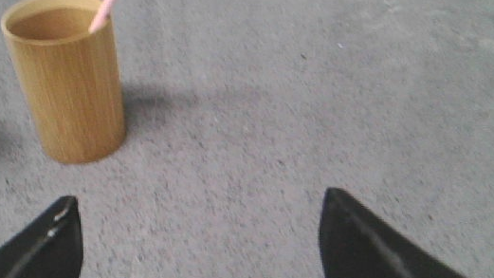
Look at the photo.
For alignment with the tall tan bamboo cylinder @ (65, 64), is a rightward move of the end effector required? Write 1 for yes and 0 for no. 0
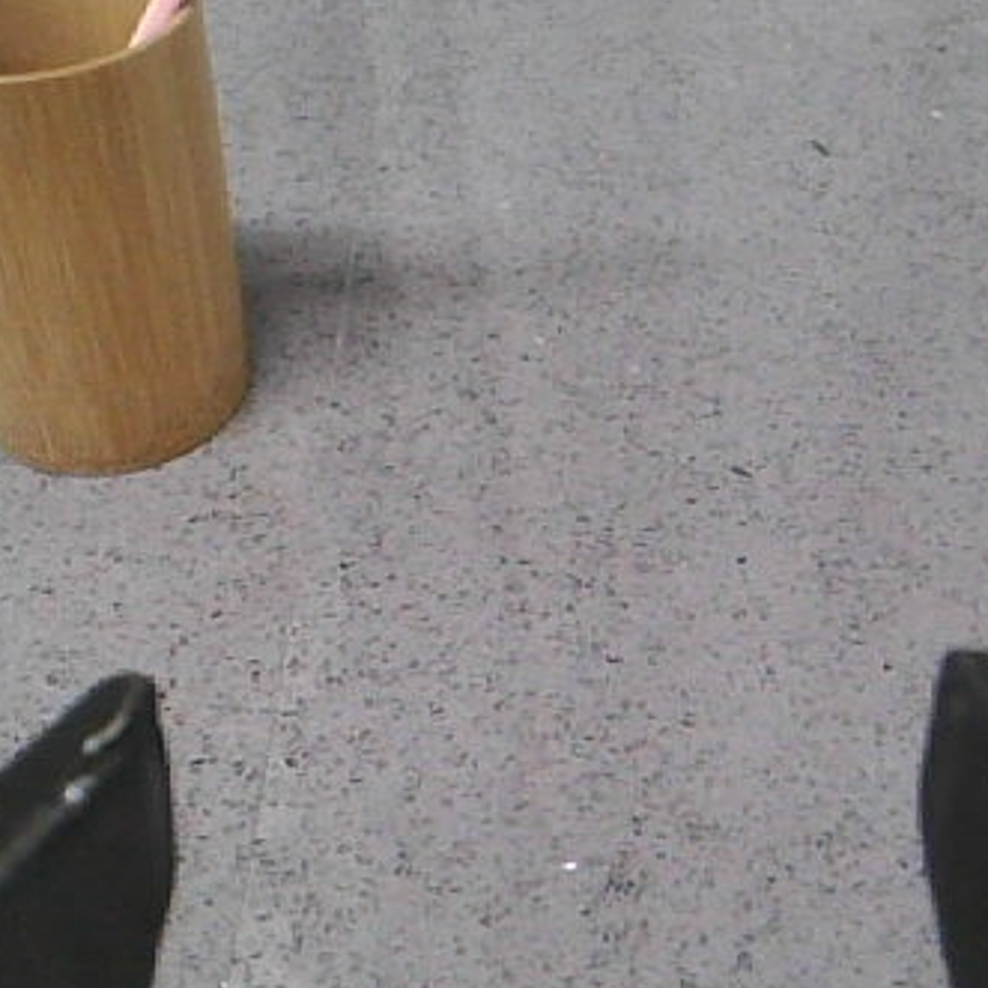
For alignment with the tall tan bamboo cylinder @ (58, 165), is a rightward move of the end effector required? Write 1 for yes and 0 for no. 0
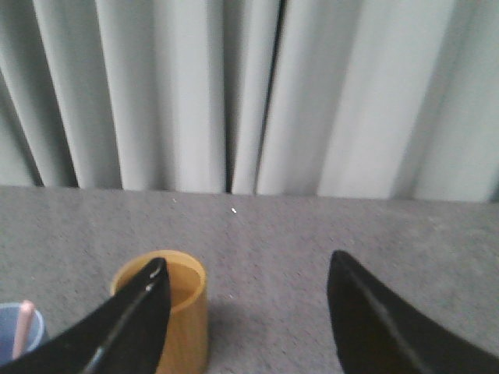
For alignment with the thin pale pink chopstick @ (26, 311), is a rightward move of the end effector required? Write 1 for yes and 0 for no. 0
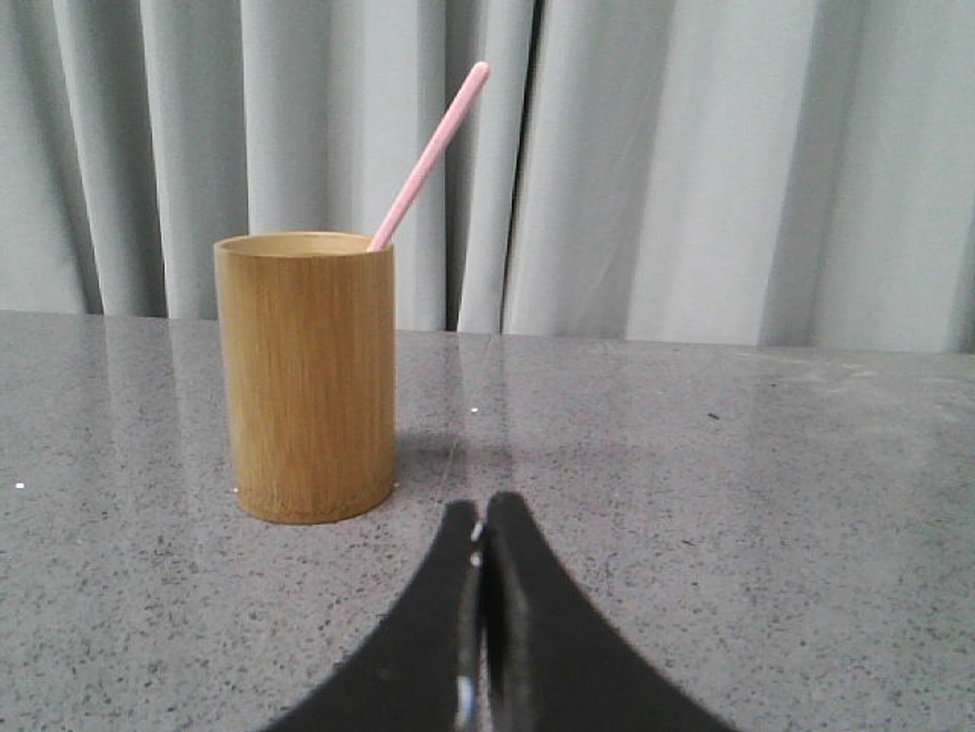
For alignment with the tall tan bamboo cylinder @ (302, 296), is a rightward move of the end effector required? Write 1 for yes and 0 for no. 0
